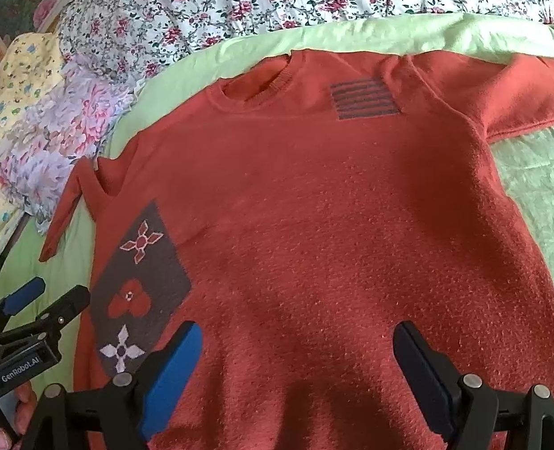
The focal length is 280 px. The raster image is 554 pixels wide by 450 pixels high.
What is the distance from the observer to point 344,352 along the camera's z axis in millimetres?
155

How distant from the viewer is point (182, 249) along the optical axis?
0.794ft

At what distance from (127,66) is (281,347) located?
659 mm

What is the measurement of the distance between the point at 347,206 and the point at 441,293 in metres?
0.10

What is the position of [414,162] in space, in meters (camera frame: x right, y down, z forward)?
(0.117, -0.056, 0.212)

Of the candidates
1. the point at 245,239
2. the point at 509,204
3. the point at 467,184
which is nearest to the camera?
the point at 509,204

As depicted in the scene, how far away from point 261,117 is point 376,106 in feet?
0.44

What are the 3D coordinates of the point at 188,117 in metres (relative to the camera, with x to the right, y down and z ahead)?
(-0.145, -0.175, 0.407)

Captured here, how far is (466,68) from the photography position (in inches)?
10.10

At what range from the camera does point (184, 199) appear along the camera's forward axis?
0.28 metres

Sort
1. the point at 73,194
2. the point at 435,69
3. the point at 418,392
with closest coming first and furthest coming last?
the point at 418,392, the point at 435,69, the point at 73,194

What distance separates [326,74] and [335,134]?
12.7 centimetres

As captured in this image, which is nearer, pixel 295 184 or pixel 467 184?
pixel 467 184

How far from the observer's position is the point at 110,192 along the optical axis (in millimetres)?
375

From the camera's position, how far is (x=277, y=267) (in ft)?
0.67

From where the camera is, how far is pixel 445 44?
0.932 feet

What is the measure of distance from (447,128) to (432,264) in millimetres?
137

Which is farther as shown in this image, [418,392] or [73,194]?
[73,194]

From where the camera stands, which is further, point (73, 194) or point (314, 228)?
point (73, 194)

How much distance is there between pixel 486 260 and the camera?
0.472 ft

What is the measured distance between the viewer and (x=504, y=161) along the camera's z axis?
0.18 metres

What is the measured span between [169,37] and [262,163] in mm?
419

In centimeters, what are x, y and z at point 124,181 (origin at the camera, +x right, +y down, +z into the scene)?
(-23.5, -7.0, 37.4)
